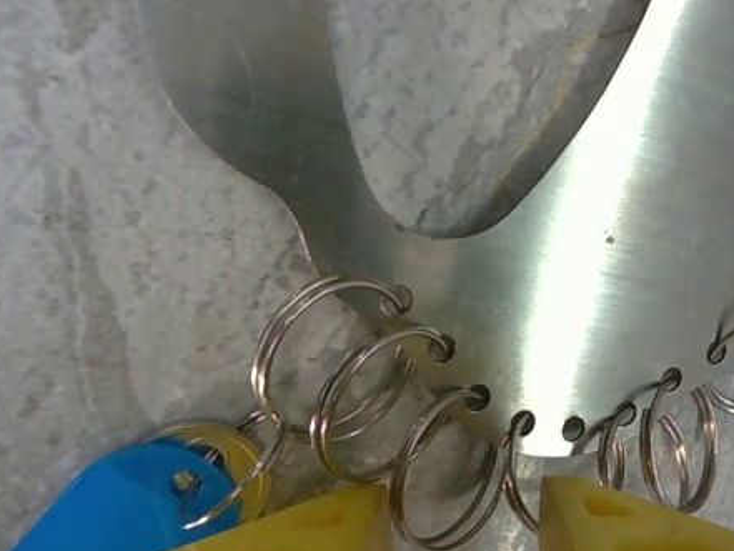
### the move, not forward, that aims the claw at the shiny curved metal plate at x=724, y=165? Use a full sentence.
The alignment correction needed for the shiny curved metal plate at x=724, y=165 in the gripper frame is 4.2cm right and 4.1cm up.

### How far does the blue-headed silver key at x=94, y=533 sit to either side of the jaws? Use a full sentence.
The sideways correction needed to align the end effector with the blue-headed silver key at x=94, y=533 is 4.6cm left.

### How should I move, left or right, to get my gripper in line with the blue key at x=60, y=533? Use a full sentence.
With respect to the fingers, the blue key at x=60, y=533 is located on the left.

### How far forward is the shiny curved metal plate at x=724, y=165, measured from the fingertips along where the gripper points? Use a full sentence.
The fingertips would draw even with the shiny curved metal plate at x=724, y=165 after a forward move of 3.3cm.

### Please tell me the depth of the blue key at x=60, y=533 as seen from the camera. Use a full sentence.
The z-distance from the camera to the blue key at x=60, y=533 is 7.8cm.

